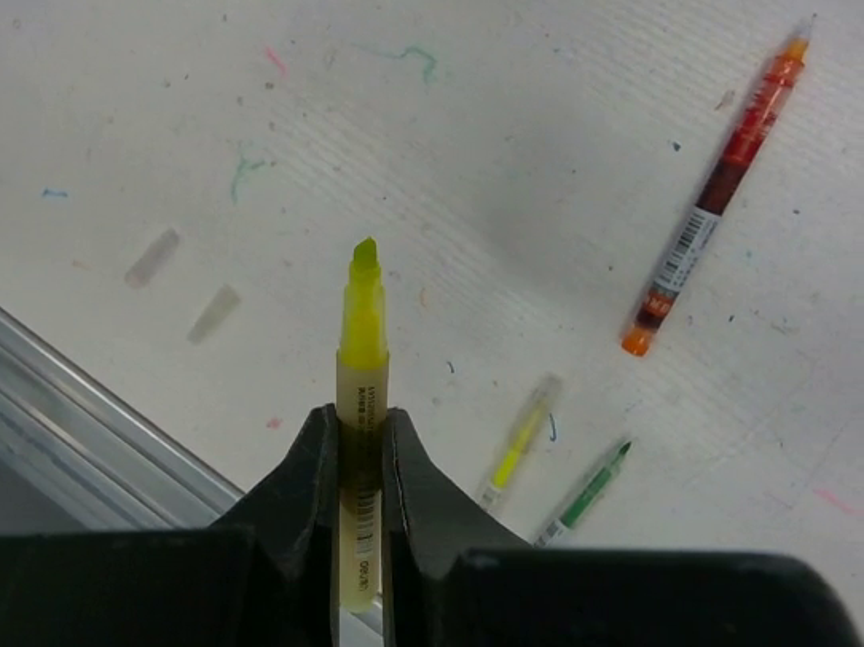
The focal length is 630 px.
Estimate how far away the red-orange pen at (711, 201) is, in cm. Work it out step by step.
Real size ≈ 12.3 cm
Edge pixels: (629, 352), (812, 20)
Size in the image = √((812 − 629)² + (352 − 20)²) = 379 px
Depth = focal length × real size ÷ size in the image = 630 × 12.3 ÷ 379 = 20.4 cm
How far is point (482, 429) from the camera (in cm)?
27.3
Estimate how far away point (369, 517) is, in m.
0.13
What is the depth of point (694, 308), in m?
0.23
